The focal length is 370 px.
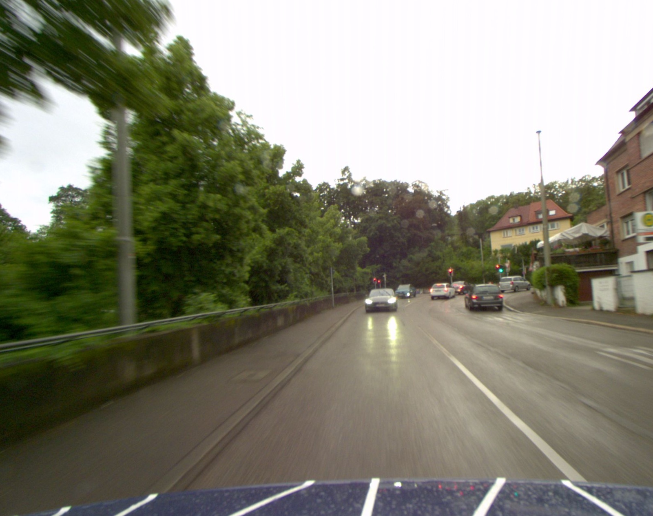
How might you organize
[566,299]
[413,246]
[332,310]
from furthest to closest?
1. [413,246]
2. [332,310]
3. [566,299]

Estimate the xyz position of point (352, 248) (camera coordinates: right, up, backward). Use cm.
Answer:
(298, 91, -3826)

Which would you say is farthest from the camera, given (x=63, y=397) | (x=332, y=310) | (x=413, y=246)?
(x=413, y=246)

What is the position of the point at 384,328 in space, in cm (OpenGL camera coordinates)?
(238, -277, -1427)

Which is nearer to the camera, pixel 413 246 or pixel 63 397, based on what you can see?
pixel 63 397

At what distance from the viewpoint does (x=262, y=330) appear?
11654mm

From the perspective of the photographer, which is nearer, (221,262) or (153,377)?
(153,377)

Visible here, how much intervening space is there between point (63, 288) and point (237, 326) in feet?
11.7

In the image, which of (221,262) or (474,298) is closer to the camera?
(221,262)

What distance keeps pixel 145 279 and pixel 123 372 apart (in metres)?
4.89

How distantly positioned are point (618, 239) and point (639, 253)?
234 cm

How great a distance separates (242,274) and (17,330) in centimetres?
750

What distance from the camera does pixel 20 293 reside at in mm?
6648

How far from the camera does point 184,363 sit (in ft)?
23.0

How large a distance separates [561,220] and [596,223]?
4761 cm

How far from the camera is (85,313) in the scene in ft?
20.7

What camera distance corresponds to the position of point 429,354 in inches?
321

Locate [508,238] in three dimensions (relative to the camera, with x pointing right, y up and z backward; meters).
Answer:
(36.76, 3.92, -70.55)

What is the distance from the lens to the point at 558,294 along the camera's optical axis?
1769cm

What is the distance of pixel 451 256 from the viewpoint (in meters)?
69.3

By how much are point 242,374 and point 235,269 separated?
5.69m

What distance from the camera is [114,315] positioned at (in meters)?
7.44

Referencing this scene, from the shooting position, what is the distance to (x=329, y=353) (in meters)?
9.45
